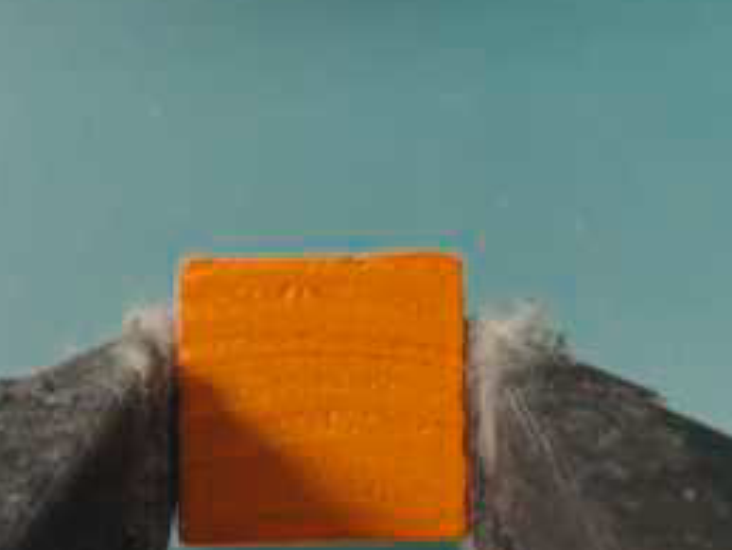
Report the depth value at the spot at pixel x=370, y=494. -> around 138 mm
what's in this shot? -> An orange block with a square face sits between two dark grey gripper fingers with frayed, whitish tips, against a plain teal background.
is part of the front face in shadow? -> Yes, the lower left part.
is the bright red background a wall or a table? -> The background isn't red, it's a plain blue-green surface, and I can't tell if it's a wall or a table.
